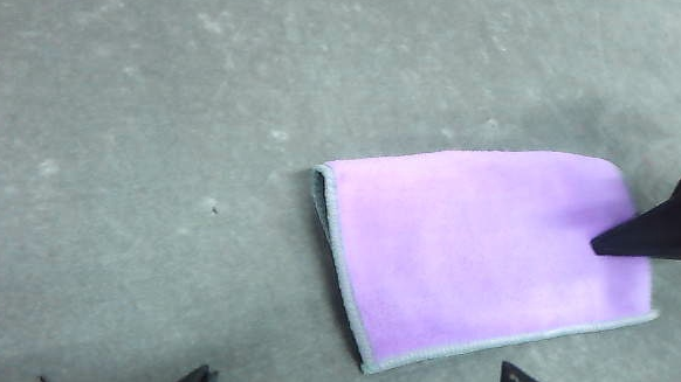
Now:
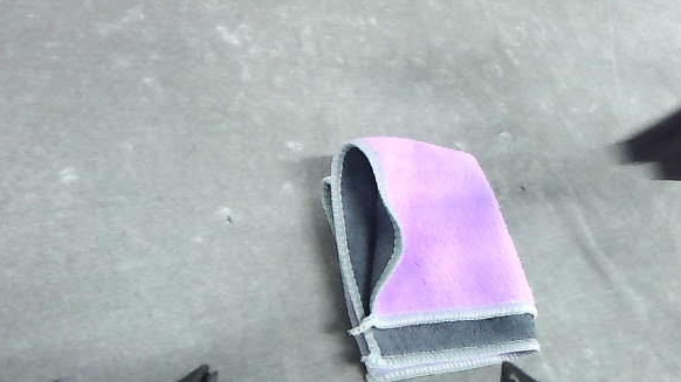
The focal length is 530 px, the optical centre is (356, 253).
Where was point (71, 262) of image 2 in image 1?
[53, 255]
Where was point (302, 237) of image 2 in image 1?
[289, 227]
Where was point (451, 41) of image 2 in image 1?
[436, 28]
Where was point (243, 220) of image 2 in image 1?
[229, 210]
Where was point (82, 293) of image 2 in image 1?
[65, 287]
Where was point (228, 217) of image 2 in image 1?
[213, 208]
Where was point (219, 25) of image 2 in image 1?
[201, 13]
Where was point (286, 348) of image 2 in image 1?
[274, 339]
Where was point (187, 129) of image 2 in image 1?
[170, 119]
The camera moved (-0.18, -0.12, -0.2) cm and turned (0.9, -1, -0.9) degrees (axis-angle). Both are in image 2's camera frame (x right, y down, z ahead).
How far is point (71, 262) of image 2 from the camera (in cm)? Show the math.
In image 1: (53, 255)
Lens distortion: small
With the camera's turn undone = (53, 255) rotated by (-0.9, 1, 0.9) degrees = (65, 259)
Parallax in x = 65 - 71 = -6 px, too small to triangulate
Estimated depth: about 25.0 cm
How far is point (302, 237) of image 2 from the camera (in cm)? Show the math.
In image 1: (289, 227)
Lens distortion: small
With the camera's turn undone = (289, 227) rotated by (-0.9, 1, 0.9) degrees = (299, 234)
Parallax in x = 299 - 302 = -3 px, too small to triangulate
Estimated depth: about 30.2 cm
